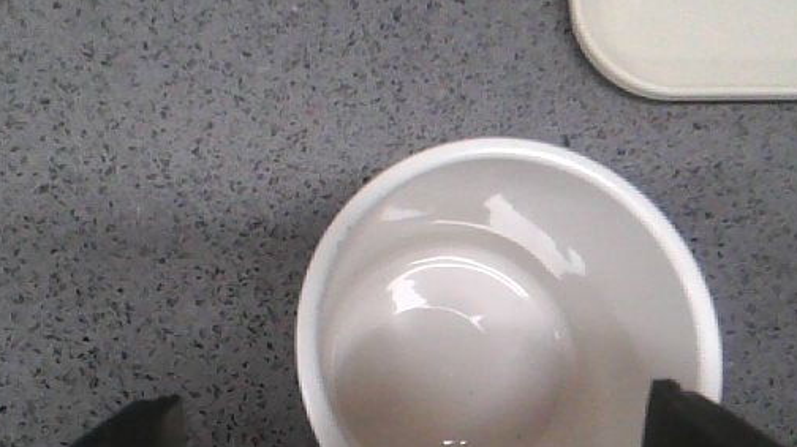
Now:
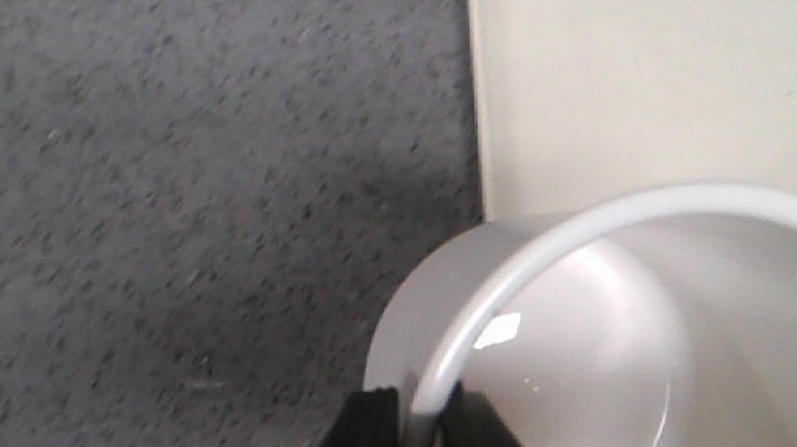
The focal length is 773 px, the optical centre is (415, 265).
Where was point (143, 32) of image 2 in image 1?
out of view
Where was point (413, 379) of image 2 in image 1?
moved
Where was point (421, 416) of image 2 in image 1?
moved
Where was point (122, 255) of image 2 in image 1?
[223, 36]
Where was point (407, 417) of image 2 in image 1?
on the gripper
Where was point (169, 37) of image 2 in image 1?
out of view
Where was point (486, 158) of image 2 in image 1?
out of view
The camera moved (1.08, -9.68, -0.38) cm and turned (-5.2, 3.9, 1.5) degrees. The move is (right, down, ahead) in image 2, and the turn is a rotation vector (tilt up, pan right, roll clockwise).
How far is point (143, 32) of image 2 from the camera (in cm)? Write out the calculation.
Match in image 1: out of view, so can't triangulate
Depth by eye ≈ 26.9 cm
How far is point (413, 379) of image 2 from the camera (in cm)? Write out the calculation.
Match in image 1: it moved, so can't triangulate
Depth by eye ≈ 11.4 cm
